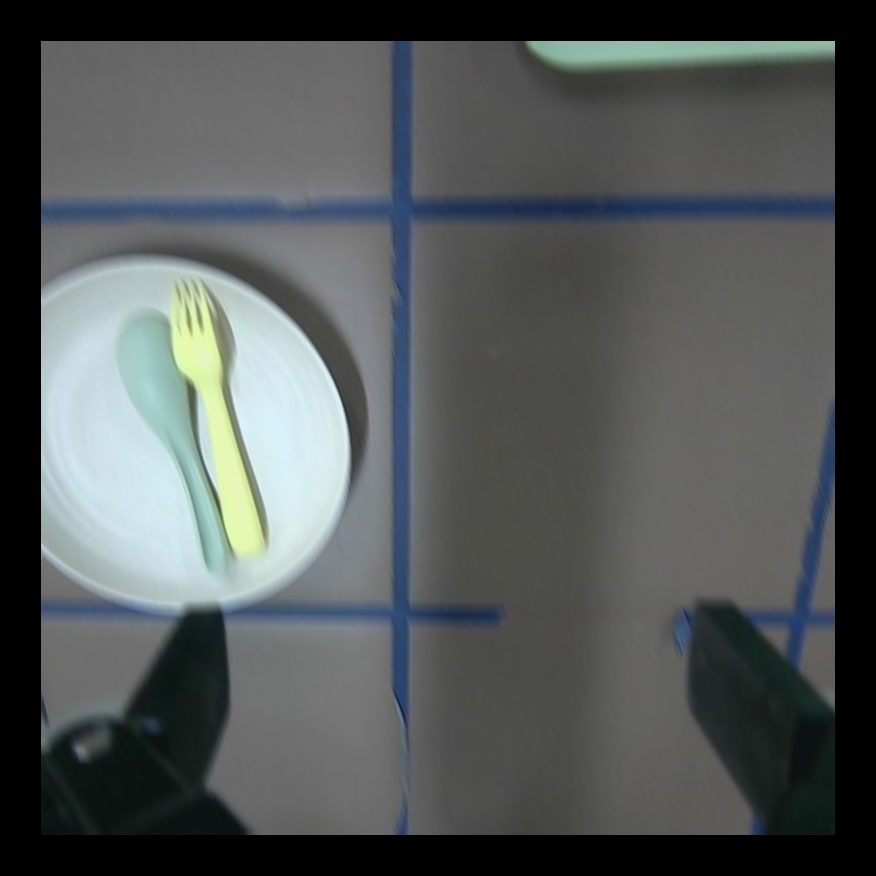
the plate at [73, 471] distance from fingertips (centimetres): 35
